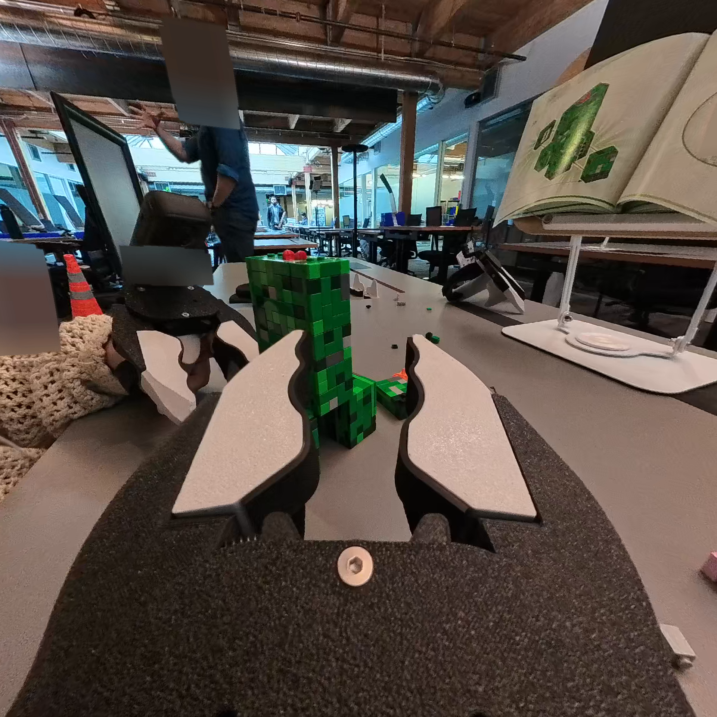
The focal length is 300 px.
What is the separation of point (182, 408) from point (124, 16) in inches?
210.41

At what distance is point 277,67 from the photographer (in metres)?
3.82

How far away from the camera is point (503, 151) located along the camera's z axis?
485.4 cm

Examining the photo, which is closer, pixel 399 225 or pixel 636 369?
pixel 636 369

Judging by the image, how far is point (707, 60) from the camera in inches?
11.61

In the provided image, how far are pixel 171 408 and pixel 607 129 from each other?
0.52m

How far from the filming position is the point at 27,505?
193mm

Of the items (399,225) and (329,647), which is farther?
(399,225)

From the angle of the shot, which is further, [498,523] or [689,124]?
[689,124]

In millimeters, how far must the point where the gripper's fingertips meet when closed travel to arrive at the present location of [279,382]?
57

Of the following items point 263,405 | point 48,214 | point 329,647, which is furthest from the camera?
point 48,214

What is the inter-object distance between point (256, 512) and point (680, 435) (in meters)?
0.35

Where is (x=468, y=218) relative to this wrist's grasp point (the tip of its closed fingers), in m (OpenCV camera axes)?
(1.329, -1.692, 3.507)

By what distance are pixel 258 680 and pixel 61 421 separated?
357 millimetres

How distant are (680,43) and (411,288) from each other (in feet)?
2.17

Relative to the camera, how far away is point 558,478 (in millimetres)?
68

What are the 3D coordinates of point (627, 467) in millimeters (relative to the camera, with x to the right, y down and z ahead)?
(195, 79, 218)

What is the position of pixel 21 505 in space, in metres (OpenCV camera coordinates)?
(-0.216, 0.094, 0.193)

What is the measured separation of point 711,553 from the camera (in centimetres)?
14.8

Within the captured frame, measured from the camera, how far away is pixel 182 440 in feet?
0.25

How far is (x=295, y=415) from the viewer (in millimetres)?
83

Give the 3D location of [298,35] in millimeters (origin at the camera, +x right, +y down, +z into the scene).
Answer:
(-782, -4218, 3926)

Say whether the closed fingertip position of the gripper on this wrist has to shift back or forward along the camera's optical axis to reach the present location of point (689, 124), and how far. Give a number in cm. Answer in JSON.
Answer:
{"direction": "forward", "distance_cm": 14.5}

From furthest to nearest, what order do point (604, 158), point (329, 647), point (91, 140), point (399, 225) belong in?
point (399, 225), point (91, 140), point (604, 158), point (329, 647)

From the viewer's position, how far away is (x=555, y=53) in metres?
3.71

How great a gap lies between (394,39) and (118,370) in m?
5.88

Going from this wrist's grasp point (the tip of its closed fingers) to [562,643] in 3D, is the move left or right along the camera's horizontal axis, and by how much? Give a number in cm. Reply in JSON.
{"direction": "right", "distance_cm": 2.8}
